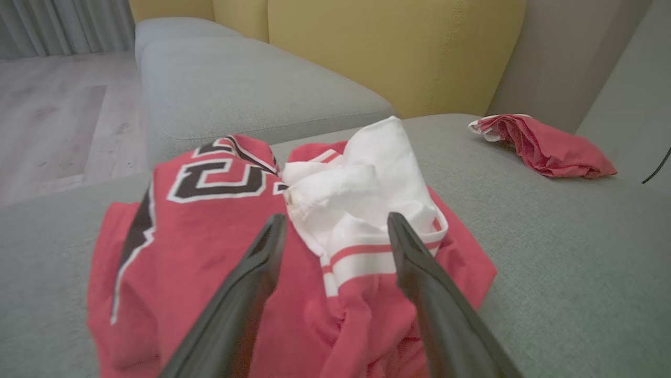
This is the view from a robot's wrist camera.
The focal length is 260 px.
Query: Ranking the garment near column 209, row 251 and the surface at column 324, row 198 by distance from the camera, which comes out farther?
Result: surface at column 324, row 198
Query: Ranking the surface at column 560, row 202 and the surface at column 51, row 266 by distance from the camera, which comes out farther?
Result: surface at column 560, row 202
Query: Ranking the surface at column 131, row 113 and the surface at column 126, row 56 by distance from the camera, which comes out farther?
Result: surface at column 126, row 56
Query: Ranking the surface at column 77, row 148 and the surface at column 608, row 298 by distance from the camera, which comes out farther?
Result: surface at column 77, row 148
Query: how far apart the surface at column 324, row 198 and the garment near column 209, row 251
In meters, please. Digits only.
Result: 0.053
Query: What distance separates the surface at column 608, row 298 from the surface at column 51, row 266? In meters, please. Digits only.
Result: 0.413
